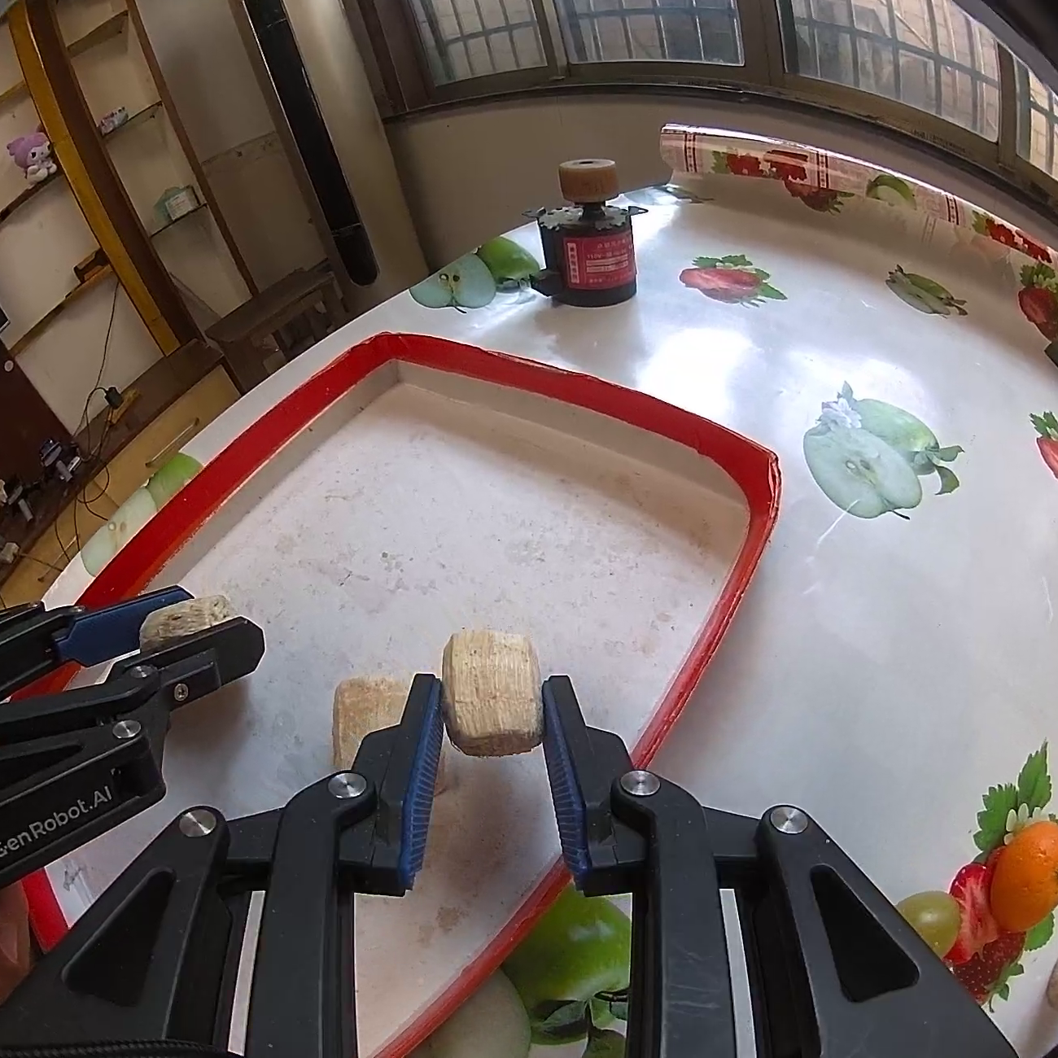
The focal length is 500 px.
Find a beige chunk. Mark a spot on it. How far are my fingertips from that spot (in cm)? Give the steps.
Where the fingertips would meet: pixel (492, 699), depth ~ 12.9 cm
Beige chunk: pixel (490, 670), depth ~ 11.5 cm
Ahead = object depth - fingertip depth = 11.5 - 12.9 = -1.4 cm
Right of the fingertips ~ -0.1 cm
Down from the fingertips ~ -1.1 cm
Total distance = sqrt(ahead**2 + right**2 + down**2) = sqrt((-1.4)**2 + (-0.1)**2 + (-1.1)**2) = 1.8 cm
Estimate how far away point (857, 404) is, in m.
0.19
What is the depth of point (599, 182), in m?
0.21
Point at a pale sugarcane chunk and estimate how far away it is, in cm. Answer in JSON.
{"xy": [196, 615], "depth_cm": 15.2}
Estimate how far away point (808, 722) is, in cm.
12.4
